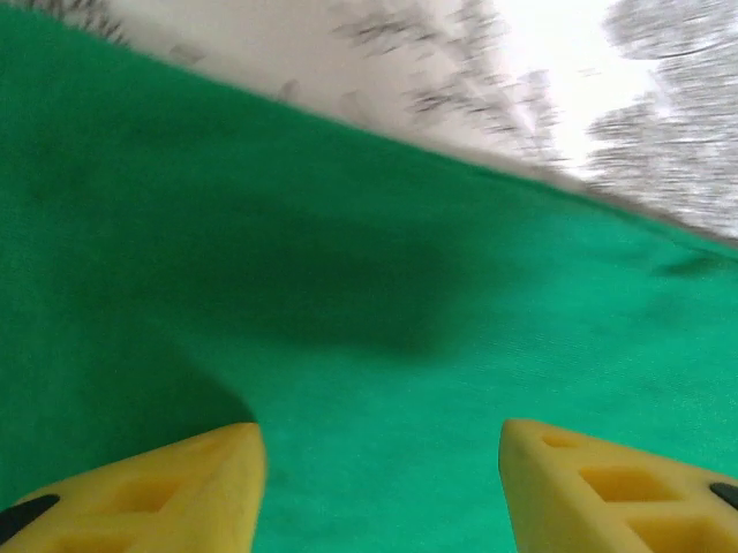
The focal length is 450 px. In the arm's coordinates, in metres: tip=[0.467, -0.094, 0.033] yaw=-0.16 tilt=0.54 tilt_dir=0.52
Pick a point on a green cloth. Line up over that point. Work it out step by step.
Green cloth: pixel (221, 256)
Spot straight below the gripper: (359, 419)
Offset right in the image ~ -0.029 m
Offset up in the image ~ 0.039 m
Image right, in the arm's axes = (cos(yaw), sin(yaw)) = (cos(-0.16), sin(-0.16)) = (0.987, -0.159)
Image up, in the arm's axes = (-sin(yaw), cos(yaw)) = (0.159, 0.987)
Move = offset right * image right + offset up * image up = -0.029 * (0.987, -0.159) + 0.039 * (0.159, 0.987) = (-0.022, 0.043) m
Goal = tip + move = (0.467, -0.094) + (-0.022, 0.043) = (0.445, -0.051) m
Distance to move = sqrt((-0.022)**2 + 0.043**2) = 0.048 m
Lined up already (within 0.02 m)? 0.048 >= 0.02, so no
